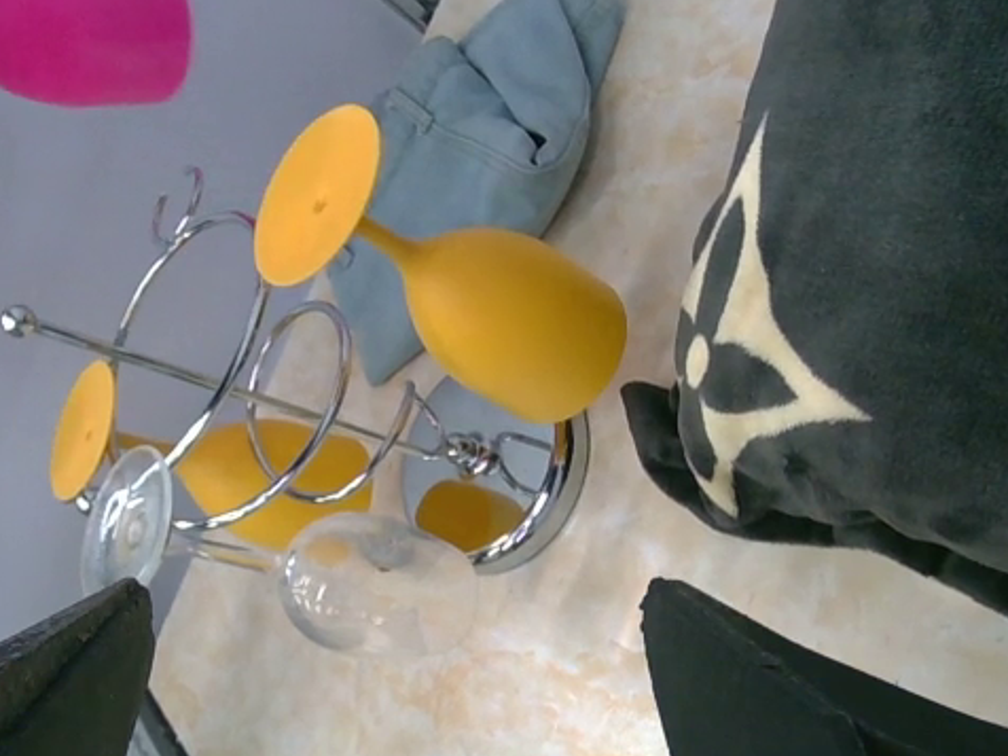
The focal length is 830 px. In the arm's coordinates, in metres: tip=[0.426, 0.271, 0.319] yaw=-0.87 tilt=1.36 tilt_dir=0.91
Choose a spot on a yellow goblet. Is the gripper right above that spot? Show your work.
Yellow goblet: pixel (515, 320)
Spot straight below the gripper: (891, 734)
Offset right in the picture ≈ -0.081 m
Offset up in the picture ≈ 0.171 m
Picture right, in the arm's axes = (cos(yaw), sin(yaw)) = (cos(-0.87), sin(-0.87)) = (0.645, -0.764)
Picture up, in the arm's axes = (-sin(yaw), cos(yaw)) = (0.764, 0.645)
Move = offset right * picture right + offset up * picture up = -0.081 * (0.645, -0.764) + 0.171 * (0.764, 0.645) = (0.078, 0.172) m
New position = tip + move = (0.426, 0.271) + (0.078, 0.172) = (0.504, 0.443) m
Length of the move = sqrt(0.078^2 + 0.172^2) = 0.189 m
Lined up (within 0.02 m)? 0.189 >= 0.02, so no
